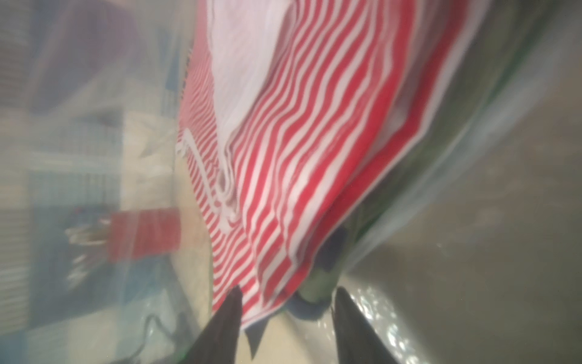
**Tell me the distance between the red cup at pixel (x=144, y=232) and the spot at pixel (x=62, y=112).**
294 mm

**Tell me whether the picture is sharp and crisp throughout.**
No, the picture is hazy and blurred.

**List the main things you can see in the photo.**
Striped cloth, white cloth or strap, red object, gripper fingertips, brownish-grey surface

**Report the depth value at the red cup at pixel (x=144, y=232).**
406 mm

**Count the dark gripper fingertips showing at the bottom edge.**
There are two dark gripper fingertips.

